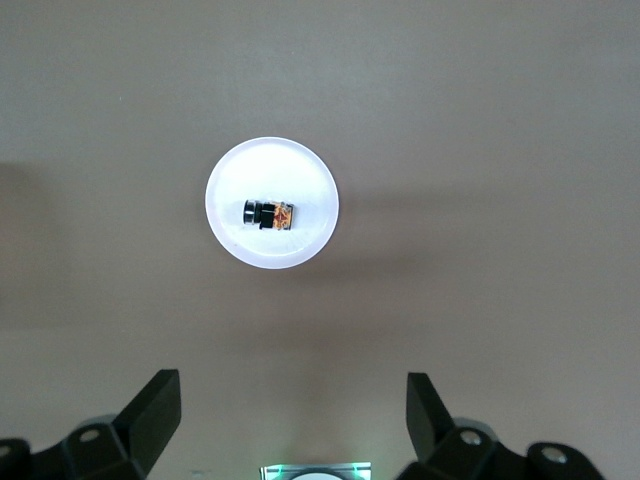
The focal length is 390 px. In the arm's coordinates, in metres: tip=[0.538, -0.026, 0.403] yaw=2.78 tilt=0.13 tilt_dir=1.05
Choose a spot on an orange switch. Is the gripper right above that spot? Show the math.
Orange switch: at (268, 214)
Going straight down, the gripper lands at: (317, 217)
Error right in the picture ≈ -0.066 m
Error up in the picture ≈ 0.007 m
Picture right, in the arm's axes = (cos(yaw), sin(yaw)) = (cos(2.78), sin(2.78)) = (-0.935, 0.354)
Picture up, in the arm's axes = (-sin(yaw), cos(yaw)) = (-0.354, -0.935)
Move = error right × picture right + error up × picture up = -0.066 × (-0.935, 0.354) + 0.007 × (-0.354, -0.935) = (0.059, -0.030) m
Goal = tip + move = (0.538, -0.026) + (0.059, -0.030) = (0.597, -0.056) m
Distance to move = √(0.059² + (-0.030)²) = 0.066 m
Lined up (within 0.02 m)? 0.066 ≥ 0.02, so no
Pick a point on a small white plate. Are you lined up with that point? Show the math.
Small white plate: at (295, 169)
Going straight down, the gripper lands at: (317, 217)
Error right in the picture ≈ -0.029 m
Error up in the picture ≈ 0.066 m
Picture right, in the arm's axes = (cos(yaw), sin(yaw)) = (cos(2.78), sin(2.78)) = (-0.935, 0.354)
Picture up, in the arm's axes = (-sin(yaw), cos(yaw)) = (-0.354, -0.935)
Move = error right × picture right + error up × picture up = -0.029 × (-0.935, 0.354) + 0.066 × (-0.354, -0.935) = (0.004, -0.072) m
Goal = tip + move = (0.538, -0.026) + (0.004, -0.072) = (0.542, -0.098) m
Distance to move = √(0.004² + (-0.072)²) = 0.072 m
Lined up (within 0.02 m)? 0.072 ≥ 0.02, so no
